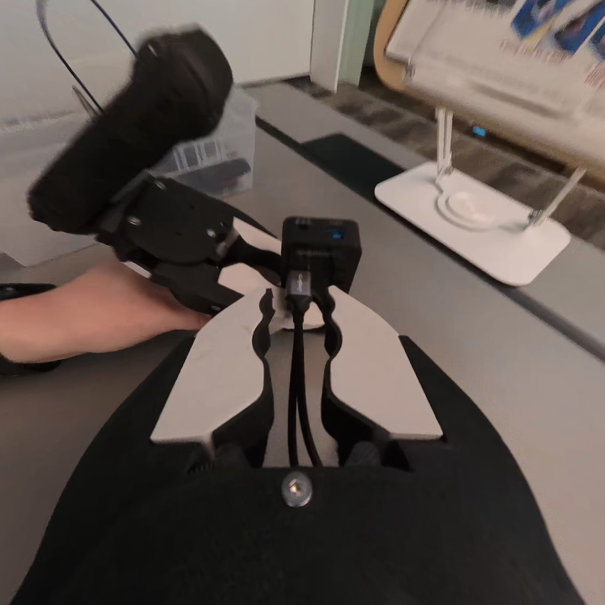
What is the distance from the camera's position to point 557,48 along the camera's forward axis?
198 mm

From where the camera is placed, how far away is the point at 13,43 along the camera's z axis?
5.345ft

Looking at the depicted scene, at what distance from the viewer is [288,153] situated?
0.434m

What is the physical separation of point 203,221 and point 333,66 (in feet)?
11.313

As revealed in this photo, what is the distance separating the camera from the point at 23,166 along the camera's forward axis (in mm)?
209

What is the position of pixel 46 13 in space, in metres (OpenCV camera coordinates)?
(-1.582, -1.786, 1.637)

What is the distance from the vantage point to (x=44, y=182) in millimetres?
119

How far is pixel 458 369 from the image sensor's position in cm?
23.1

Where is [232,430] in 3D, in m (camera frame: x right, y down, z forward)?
(-0.018, 0.032, 0.065)

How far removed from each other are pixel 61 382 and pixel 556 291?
1.580 ft

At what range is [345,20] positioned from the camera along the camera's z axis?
242.3cm

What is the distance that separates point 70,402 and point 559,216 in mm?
2390

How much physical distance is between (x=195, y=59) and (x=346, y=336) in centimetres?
11.0

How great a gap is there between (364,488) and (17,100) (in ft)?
9.638

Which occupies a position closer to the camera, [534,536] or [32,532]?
[534,536]

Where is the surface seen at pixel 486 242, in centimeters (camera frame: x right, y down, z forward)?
(22.8, -7.5, 33.0)

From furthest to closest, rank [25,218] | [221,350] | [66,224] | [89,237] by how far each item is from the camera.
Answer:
[89,237], [25,218], [66,224], [221,350]

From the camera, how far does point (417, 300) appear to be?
0.896 feet

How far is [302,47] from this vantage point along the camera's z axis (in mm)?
2721

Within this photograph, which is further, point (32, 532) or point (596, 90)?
point (596, 90)

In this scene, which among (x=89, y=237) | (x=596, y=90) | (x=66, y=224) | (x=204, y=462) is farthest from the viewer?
(x=89, y=237)

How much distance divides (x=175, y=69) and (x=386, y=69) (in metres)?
0.290

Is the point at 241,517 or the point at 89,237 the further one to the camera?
the point at 89,237
